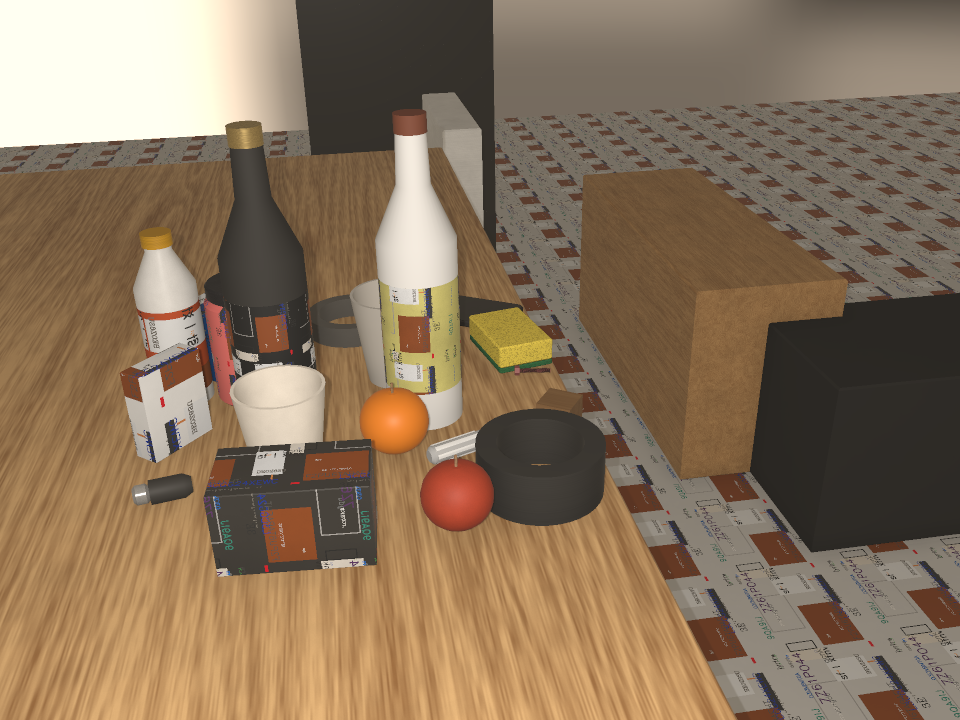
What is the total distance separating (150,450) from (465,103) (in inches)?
83.11

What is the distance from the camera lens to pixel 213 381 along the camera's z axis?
1026 mm

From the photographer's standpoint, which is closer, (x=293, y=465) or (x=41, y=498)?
(x=293, y=465)

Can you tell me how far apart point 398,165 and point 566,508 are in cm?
33.3

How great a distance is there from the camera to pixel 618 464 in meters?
2.17

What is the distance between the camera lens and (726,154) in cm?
458.4

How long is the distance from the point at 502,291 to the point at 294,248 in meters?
0.45

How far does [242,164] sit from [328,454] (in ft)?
0.84

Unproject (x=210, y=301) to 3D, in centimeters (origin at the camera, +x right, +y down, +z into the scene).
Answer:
(-26.5, -5.7, 92.4)

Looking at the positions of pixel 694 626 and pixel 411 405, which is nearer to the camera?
pixel 411 405

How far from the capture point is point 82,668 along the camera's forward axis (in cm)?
64.9

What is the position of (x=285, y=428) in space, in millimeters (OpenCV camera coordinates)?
(-164, 58, 793)

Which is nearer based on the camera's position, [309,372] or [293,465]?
[293,465]

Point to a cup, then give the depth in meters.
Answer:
(280,393), 0.857 meters

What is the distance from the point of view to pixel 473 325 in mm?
1083

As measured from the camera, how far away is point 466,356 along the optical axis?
106.7 centimetres

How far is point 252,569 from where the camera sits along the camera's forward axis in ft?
2.40

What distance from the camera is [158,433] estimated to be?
34.39 inches
